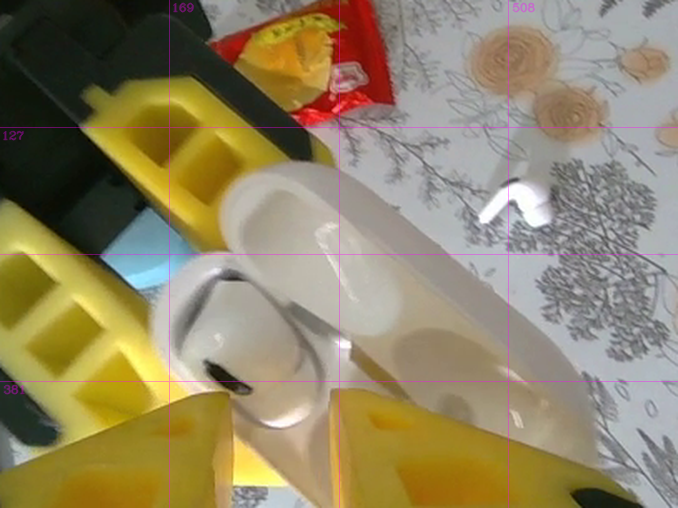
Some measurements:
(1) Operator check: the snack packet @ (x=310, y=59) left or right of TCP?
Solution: Right.
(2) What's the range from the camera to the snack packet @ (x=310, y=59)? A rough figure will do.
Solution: 348 mm.
